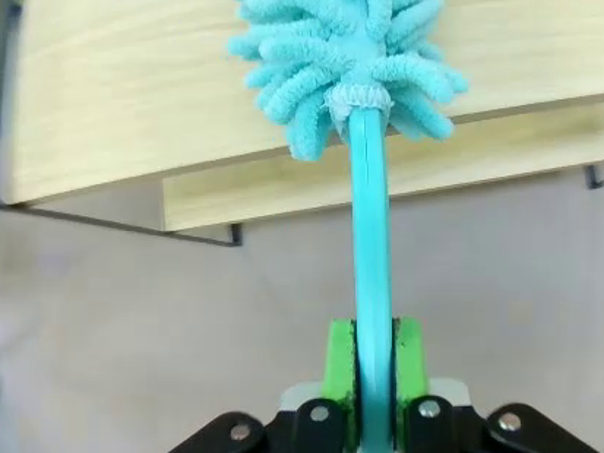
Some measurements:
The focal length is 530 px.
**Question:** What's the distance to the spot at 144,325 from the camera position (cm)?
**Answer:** 63.5

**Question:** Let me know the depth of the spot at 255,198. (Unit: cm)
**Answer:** 43.1

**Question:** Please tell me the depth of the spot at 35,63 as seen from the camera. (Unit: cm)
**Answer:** 28.7

